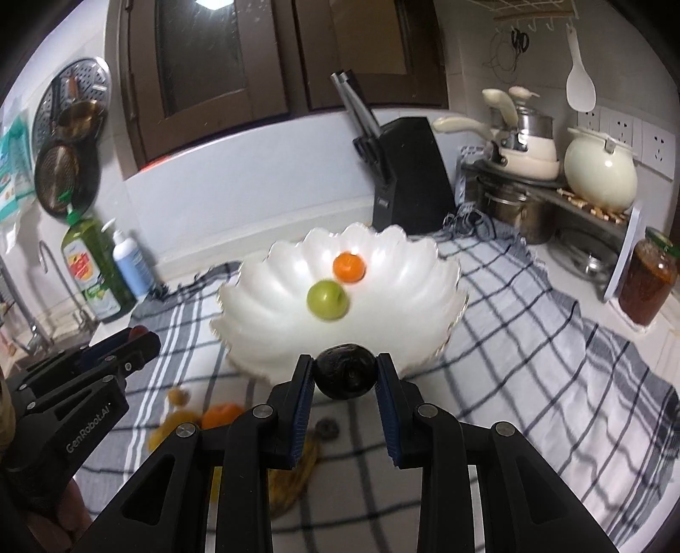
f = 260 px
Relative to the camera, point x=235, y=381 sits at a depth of 11 in.
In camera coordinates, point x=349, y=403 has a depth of 9 in.
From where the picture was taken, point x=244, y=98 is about 15 in away.
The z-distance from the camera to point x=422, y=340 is 11 in.
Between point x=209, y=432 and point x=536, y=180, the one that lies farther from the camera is point x=536, y=180.
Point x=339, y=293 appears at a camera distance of 12 in.
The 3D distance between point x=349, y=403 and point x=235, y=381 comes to 5 in.
